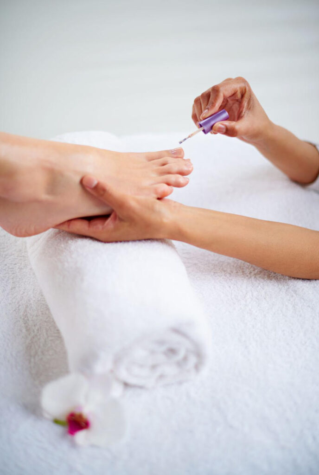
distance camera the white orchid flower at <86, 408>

0.576 m

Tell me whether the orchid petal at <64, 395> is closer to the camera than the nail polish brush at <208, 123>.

yes

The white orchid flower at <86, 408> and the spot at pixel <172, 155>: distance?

0.330 m

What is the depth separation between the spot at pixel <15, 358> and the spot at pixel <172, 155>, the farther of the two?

0.120 m

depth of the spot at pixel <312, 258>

0.736 m

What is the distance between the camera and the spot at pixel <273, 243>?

0.721 m

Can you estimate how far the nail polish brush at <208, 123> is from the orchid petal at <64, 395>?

0.386 m

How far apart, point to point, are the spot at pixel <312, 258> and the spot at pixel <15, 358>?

0.360 m

